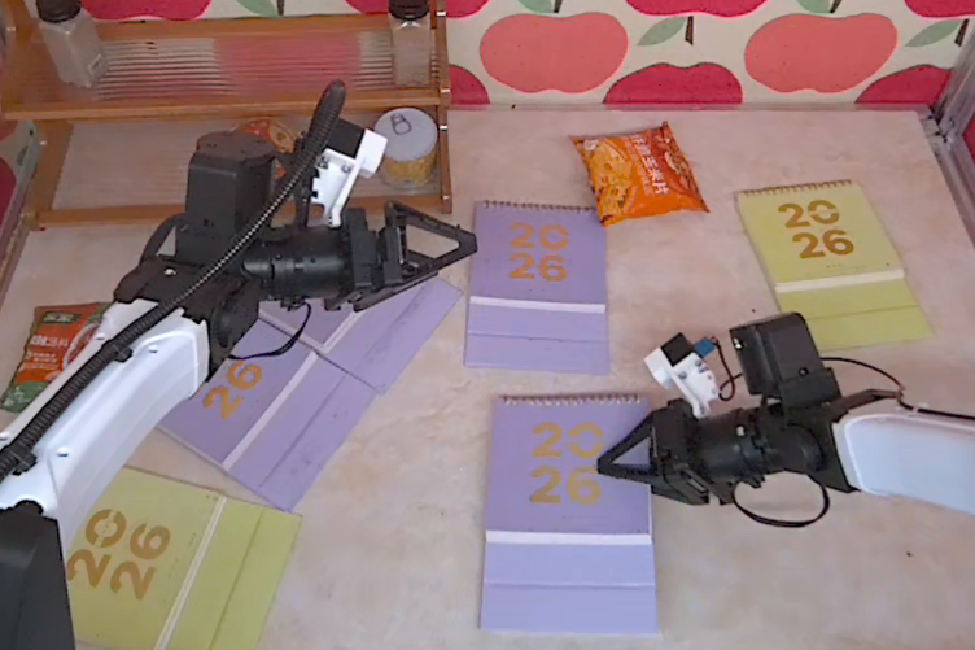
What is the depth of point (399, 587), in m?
0.86
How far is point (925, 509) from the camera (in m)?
0.90
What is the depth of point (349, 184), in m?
0.75
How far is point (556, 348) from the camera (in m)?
1.01
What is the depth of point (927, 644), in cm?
82.5
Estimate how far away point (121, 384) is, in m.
0.54
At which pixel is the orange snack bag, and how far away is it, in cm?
(635, 174), 110.7 cm
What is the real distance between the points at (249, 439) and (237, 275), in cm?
32.5
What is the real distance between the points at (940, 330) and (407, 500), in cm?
59.7
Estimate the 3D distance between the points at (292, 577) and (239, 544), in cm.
5.8
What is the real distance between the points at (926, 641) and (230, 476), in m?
0.64
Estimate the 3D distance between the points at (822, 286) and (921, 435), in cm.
46.4
